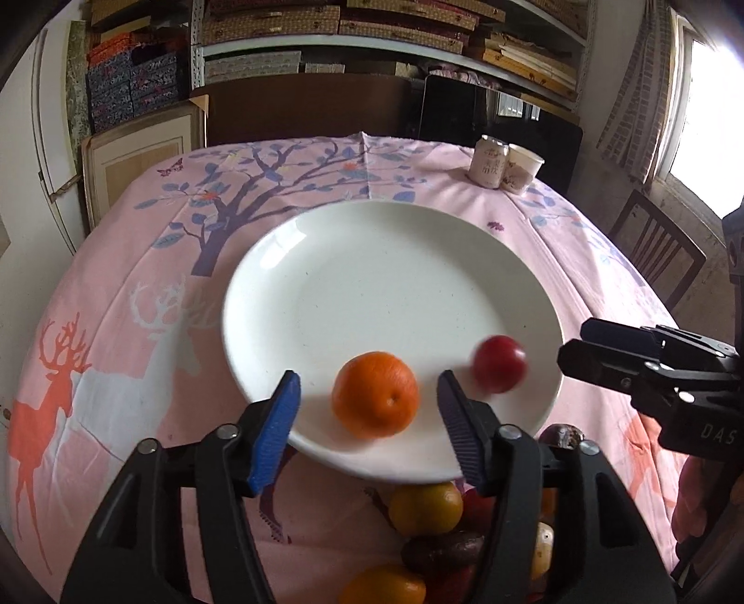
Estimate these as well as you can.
**Compute the norm of the vector from the small red tomato seen at <500, 361> to the red fruit seen at <476, 508>. Tell me briefly.**
Best guess: 4 in.

**How far away from the viewer does the red fruit seen at <476, 508> sit? Tell me briefly.**
Estimated at 5 in.

**The orange seen at <375, 389> or the white plate seen at <342, 282>: which one is nearer the camera? Tell me briefly.**
It looks like the orange is nearer.

**I'm wondering whether the orange seen at <375, 389> is less wide than 0.9 in.**
no

**How far away from the viewer does the small red tomato seen at <500, 361> sit? Tell me briefly.**
Looks like 7 in.

